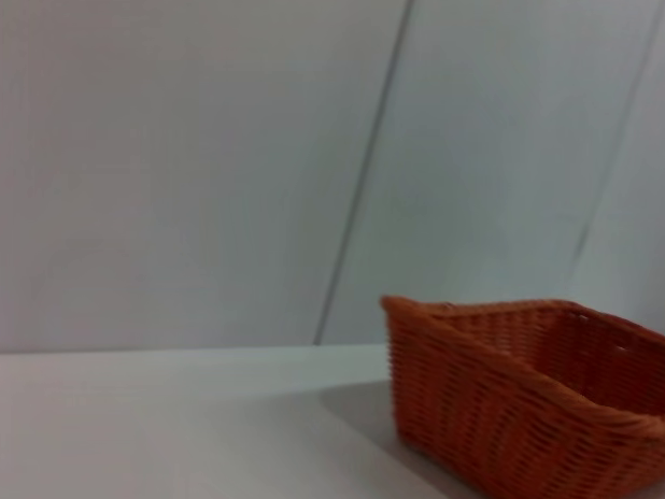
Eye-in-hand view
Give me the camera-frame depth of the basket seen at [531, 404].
16.3 inches

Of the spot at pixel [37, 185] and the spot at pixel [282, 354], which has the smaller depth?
the spot at pixel [37, 185]

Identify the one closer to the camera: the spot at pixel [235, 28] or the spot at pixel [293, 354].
the spot at pixel [235, 28]

